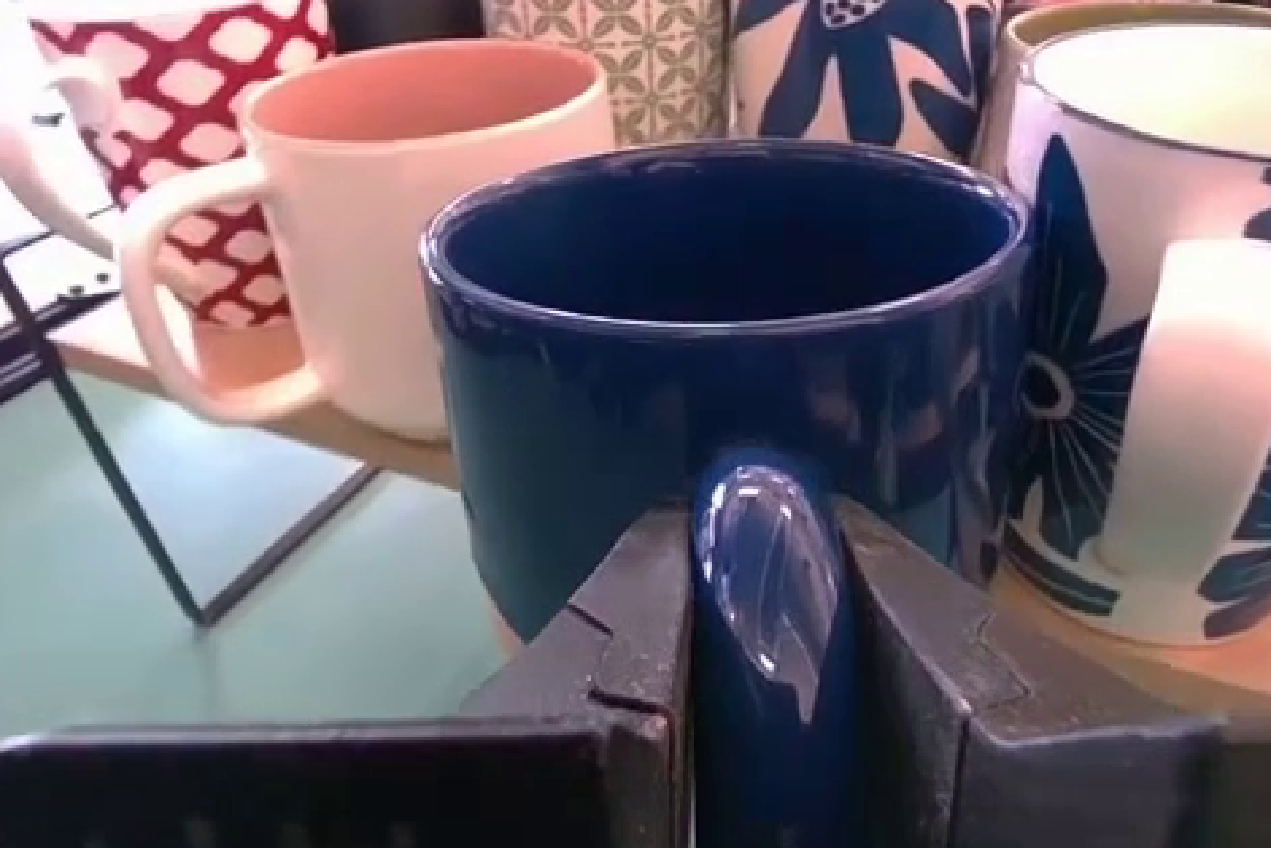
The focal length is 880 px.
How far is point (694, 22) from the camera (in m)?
0.267
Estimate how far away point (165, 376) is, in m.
0.210
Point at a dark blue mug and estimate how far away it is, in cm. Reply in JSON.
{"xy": [789, 341], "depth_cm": 10.8}
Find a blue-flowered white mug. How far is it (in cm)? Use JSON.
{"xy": [867, 12], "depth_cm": 23.8}
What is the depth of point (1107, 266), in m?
0.145
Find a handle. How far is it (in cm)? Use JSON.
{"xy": [230, 182], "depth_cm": 20.5}
